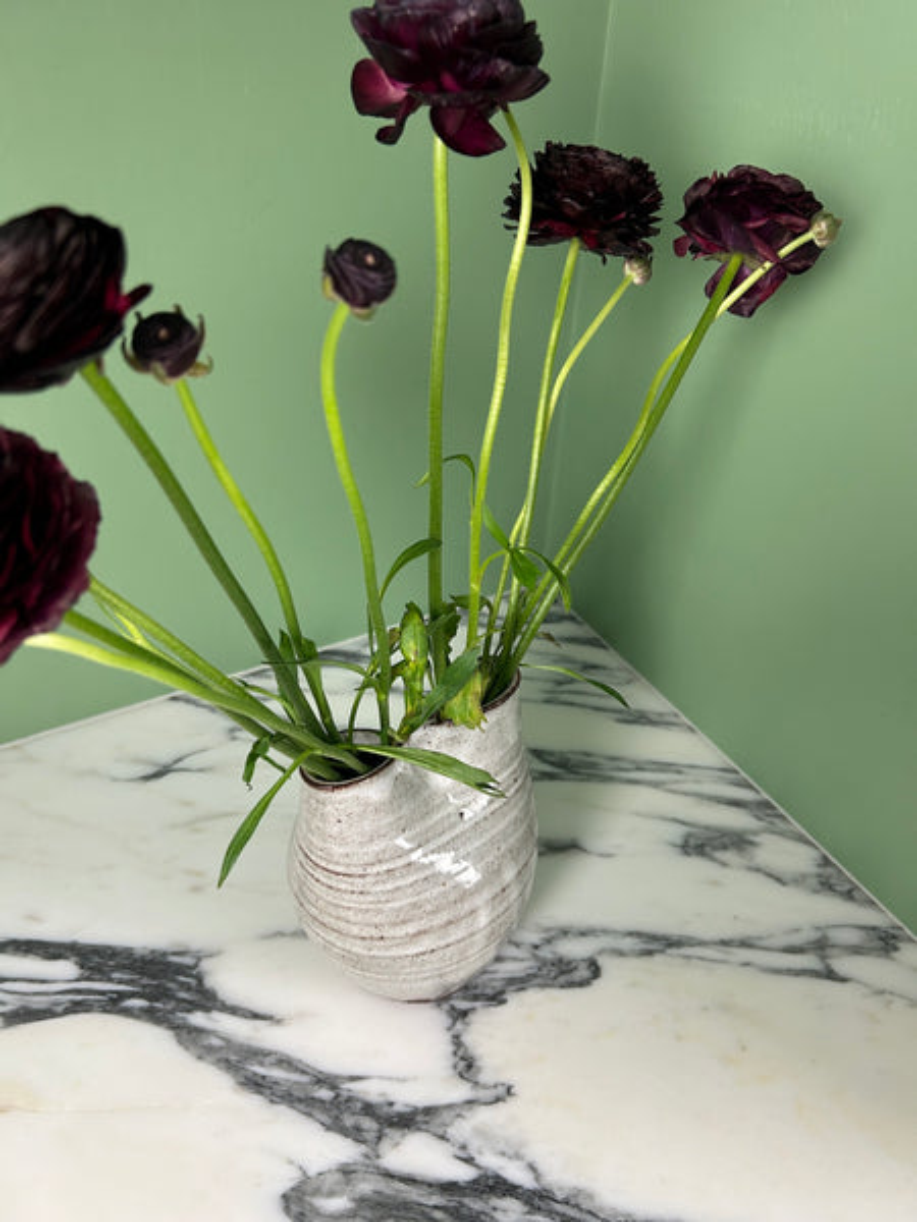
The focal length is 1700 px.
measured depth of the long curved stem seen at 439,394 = 668 mm
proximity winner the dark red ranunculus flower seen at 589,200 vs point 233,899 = the dark red ranunculus flower seen at 589,200
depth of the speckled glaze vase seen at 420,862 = 717 mm
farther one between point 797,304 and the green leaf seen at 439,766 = point 797,304
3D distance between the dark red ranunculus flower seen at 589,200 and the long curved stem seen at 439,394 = 103 mm
